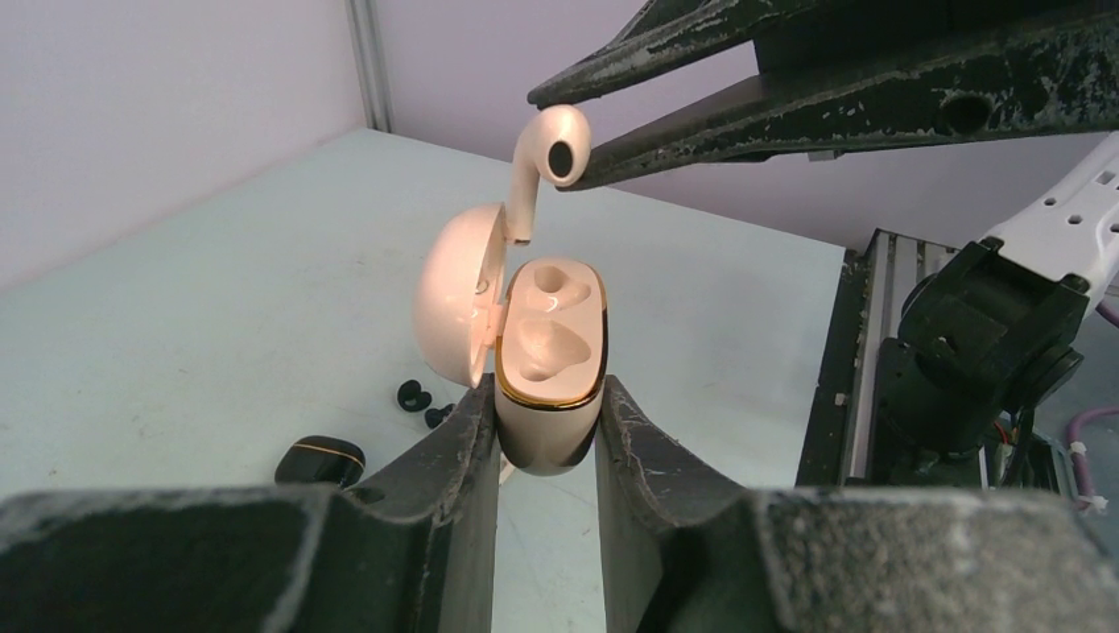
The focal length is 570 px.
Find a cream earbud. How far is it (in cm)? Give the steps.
Pixel: (553, 144)
Endpoints: (513, 170), (575, 180)
Size in pixels = sqrt((575 - 513)^2 + (180 - 170)^2) = 63 px
Actual size: about 1.3 cm
Distance = focal length * actual size / size in pixels = 570 * 1.3 / 63 = 11.8 cm
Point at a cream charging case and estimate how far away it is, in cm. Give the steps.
Pixel: (541, 329)
Endpoints: (441, 233), (595, 417)
Size in pixels = sqrt((595 - 441)^2 + (417 - 233)^2) = 240 px
Actual size: about 4.7 cm
Distance = focal length * actual size / size in pixels = 570 * 4.7 / 240 = 11.2 cm
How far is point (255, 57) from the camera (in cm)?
67.9
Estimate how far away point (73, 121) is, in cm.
53.7
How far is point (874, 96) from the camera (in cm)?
10.9
